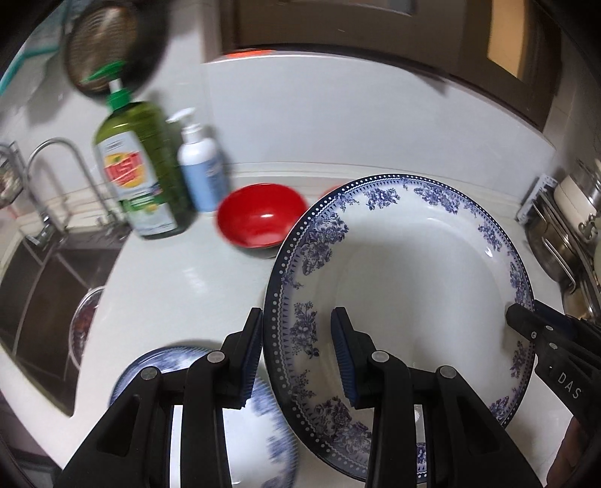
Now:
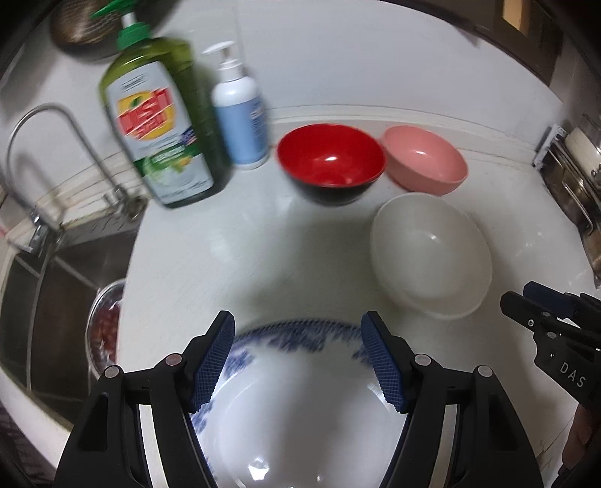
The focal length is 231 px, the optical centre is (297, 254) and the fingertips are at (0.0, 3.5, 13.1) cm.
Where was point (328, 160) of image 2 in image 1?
[264, 217]
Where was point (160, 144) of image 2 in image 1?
[135, 192]
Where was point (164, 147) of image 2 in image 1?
[138, 195]
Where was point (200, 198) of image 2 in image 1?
[167, 235]
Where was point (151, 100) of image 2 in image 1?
[127, 160]
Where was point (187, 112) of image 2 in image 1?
[154, 171]
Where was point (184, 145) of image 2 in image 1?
[153, 195]
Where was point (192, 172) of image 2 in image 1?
[159, 216]
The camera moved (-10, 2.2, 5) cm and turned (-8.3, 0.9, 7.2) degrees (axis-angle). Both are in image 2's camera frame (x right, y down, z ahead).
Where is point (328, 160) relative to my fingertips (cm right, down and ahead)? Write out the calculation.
In image 1: (264, 217)
Lens distortion: small
Without the rotation = (264, 217) rotated by (8.3, -0.9, -7.2) degrees = (252, 186)
Parallax in x = 252 − 328 = -76 px
Pixels from centre = 252 − 297 = -45 px
Depth = (focal length × move right − pixels from centre × move ahead) ÷ parallax = (231 × (-10) − (-45) × 5) ÷ (-76) = (-2310 − (-225)) ÷ (-76) = -2085 ÷ (-76) = 27.4 cm
Right of the camera ≈ 3.8 cm
Down from the camera ≈ -11.9 cm
From the fingertips = (right, down, depth) − fingertips = (3.8, -11.9, 27.4) − (0.0, 3.5, 13.1) = (3.8, -15.4, 14.3) cm
Is that point where the fingertips would close? no
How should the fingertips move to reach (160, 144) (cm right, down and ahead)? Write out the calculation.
In image 1: (135, 192)
Lens distortion: too large to triangulate
Depth by eye ≈ 19.3 cm
Right of the camera ≈ -14.6 cm
Down from the camera ≈ -11.7 cm
From the fingertips = (right, down, depth) − fingertips = (-14.6, -11.7, 19.3) − (0.0, 3.5, 13.1) = (-14.6, -15.2, 6.2) cm
Is that point where the fingertips would close? no
